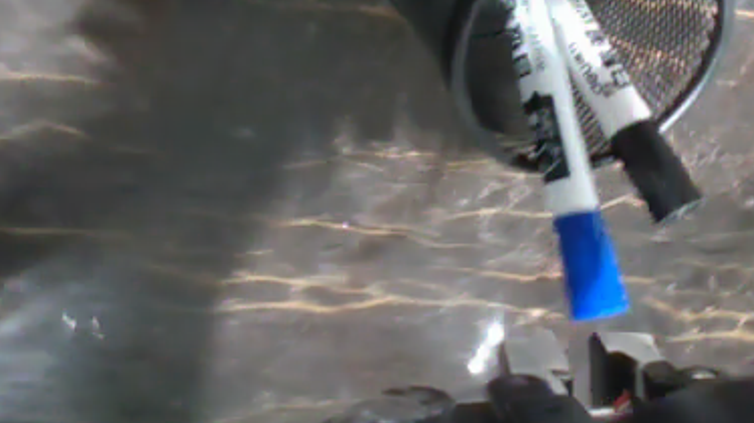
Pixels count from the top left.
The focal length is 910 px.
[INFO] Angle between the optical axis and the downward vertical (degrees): 40
